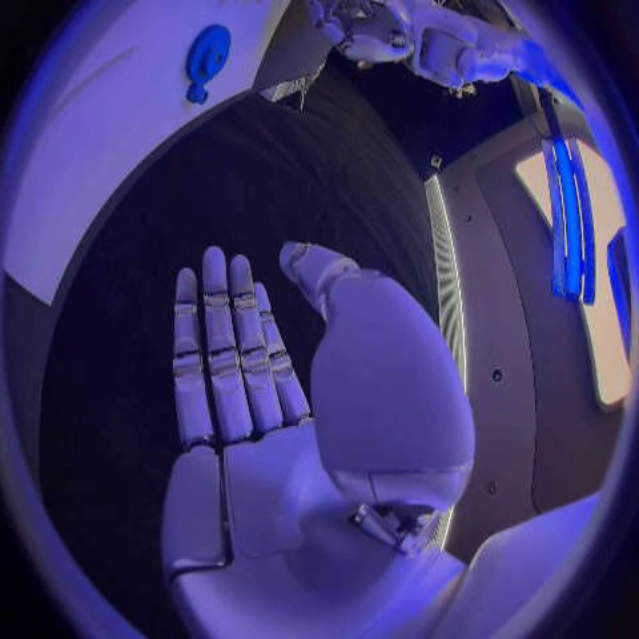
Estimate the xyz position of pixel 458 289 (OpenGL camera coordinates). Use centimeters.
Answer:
(152.4, 25.0, -157.4)

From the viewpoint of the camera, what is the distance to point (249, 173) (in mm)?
635

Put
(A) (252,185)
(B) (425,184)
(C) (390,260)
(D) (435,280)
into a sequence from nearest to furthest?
1. (A) (252,185)
2. (C) (390,260)
3. (D) (435,280)
4. (B) (425,184)

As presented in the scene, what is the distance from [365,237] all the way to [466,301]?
51.89 inches

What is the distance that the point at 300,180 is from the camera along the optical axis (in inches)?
31.16

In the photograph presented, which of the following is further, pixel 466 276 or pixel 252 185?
pixel 466 276

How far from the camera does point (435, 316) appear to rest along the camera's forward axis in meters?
1.591

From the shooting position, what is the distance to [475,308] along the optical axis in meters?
1.343

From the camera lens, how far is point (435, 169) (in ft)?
7.234

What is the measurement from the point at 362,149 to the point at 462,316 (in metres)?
1.566

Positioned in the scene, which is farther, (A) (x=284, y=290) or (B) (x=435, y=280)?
(B) (x=435, y=280)

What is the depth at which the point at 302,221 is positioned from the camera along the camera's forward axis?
76.3 centimetres

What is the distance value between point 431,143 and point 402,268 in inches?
89.62

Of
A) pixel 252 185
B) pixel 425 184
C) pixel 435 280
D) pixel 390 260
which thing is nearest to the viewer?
pixel 252 185

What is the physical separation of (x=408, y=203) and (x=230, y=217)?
183.8 centimetres

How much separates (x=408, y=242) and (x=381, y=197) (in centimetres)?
40.7

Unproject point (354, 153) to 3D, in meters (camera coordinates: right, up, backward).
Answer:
(0.304, 1.028, -1.171)

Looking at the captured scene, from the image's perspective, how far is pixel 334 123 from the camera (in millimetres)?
1103

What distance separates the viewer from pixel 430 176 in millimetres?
2325

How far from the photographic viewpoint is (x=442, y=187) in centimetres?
211.4

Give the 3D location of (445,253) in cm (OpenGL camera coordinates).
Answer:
(158.4, 63.9, -183.4)

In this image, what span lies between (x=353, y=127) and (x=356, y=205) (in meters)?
0.869

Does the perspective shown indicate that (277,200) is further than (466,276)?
No
